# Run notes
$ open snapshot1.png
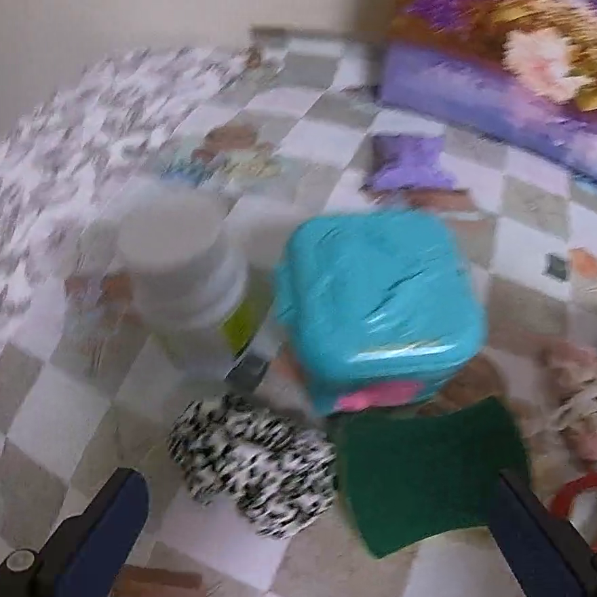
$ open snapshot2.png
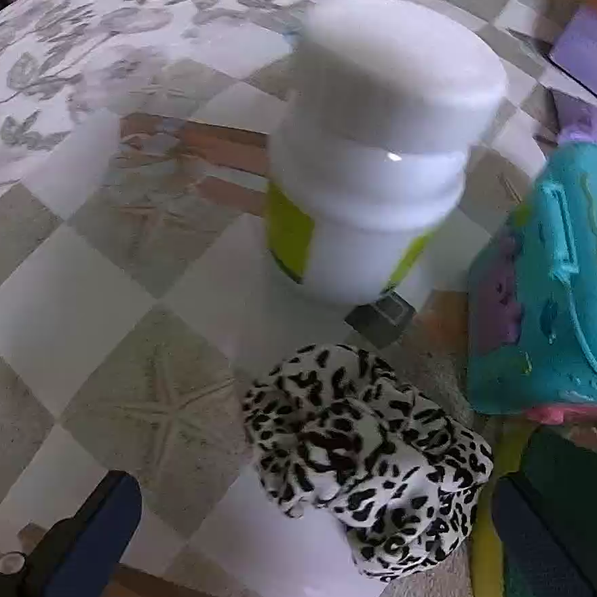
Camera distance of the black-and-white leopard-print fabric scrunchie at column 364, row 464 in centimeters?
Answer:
10.6 cm or so.
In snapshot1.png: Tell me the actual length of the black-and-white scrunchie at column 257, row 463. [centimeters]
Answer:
It's about 9.1 cm long.
